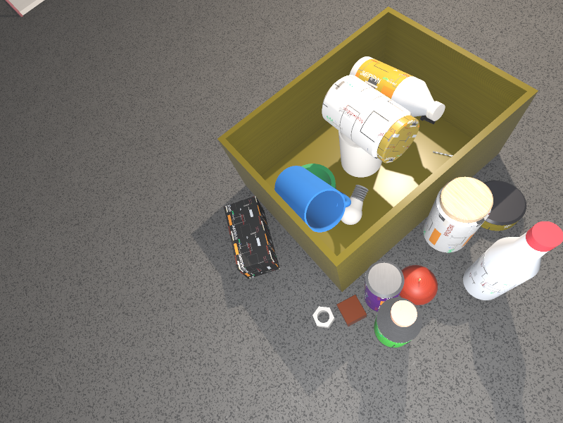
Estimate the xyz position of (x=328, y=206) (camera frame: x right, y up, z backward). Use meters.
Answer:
(0.079, 0.008, -0.604)

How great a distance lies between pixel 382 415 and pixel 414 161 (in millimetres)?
452

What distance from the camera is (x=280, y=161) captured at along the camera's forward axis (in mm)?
768

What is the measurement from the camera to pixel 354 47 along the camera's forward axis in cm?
66.3

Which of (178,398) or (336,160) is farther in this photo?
(336,160)

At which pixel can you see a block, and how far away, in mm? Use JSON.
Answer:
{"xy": [351, 310], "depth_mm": 586}

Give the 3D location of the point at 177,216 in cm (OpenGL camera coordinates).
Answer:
(-22.2, -1.1, -76.7)

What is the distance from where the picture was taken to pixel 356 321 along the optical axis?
1.985ft

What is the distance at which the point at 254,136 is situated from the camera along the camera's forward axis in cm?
65.5

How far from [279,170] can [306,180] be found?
7.71 inches

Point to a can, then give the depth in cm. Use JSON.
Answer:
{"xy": [382, 283], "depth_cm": 49.8}

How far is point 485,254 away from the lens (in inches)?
19.88

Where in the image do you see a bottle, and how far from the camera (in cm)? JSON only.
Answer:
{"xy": [511, 261], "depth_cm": 44.8}

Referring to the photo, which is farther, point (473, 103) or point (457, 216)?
point (473, 103)

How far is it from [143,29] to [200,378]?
0.965 meters

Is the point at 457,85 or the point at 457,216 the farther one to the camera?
the point at 457,85

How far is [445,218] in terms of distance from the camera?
52.2cm

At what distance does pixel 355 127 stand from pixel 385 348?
1.178 feet

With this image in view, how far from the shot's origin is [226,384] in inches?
24.06

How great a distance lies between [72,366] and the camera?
0.678m
